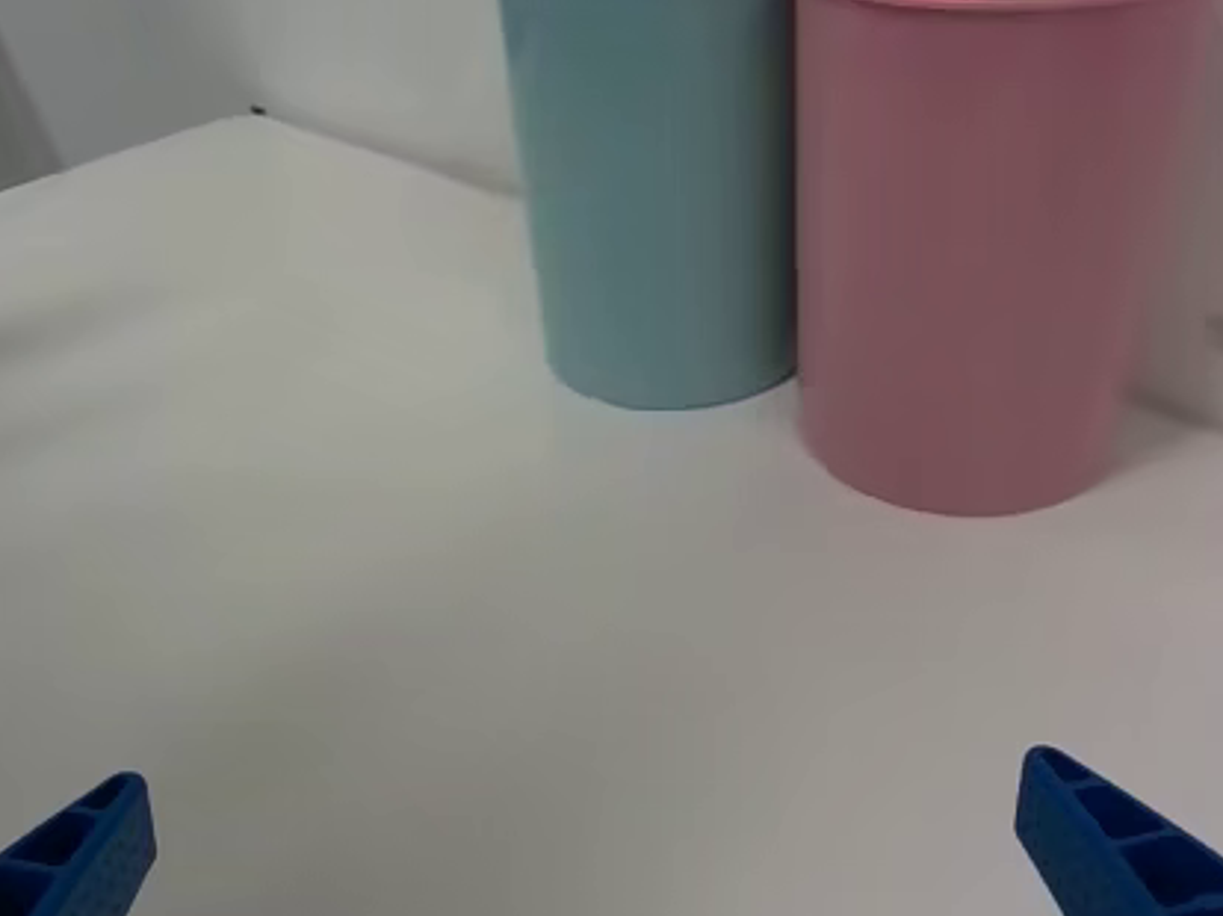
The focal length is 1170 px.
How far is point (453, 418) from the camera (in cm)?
61.5
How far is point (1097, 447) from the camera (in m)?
0.51
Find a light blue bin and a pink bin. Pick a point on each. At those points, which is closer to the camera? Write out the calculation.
Light blue bin: pixel (651, 87), depth ≈ 50.3 cm
Pink bin: pixel (976, 231), depth ≈ 43.6 cm
Compare the depths: 43.6 < 50.3
Answer: pink bin
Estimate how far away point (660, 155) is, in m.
0.52
